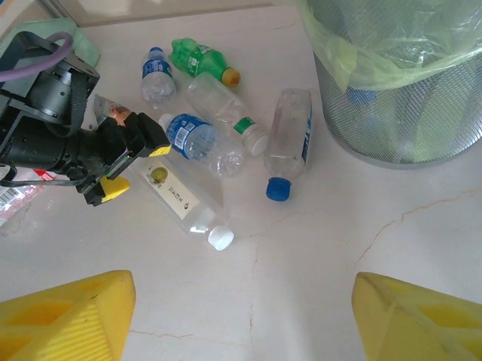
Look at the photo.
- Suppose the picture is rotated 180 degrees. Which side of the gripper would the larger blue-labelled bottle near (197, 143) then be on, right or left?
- Right.
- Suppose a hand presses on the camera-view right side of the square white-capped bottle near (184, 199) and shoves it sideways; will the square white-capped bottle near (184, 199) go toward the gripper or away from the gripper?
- Away from the gripper.
